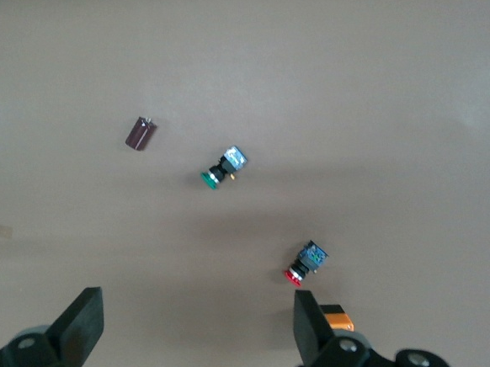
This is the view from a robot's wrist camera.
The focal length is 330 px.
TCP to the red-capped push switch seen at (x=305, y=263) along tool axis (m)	0.38
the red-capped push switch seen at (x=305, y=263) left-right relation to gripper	right
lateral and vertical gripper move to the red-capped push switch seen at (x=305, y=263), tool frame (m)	right by 0.16 / down by 0.13
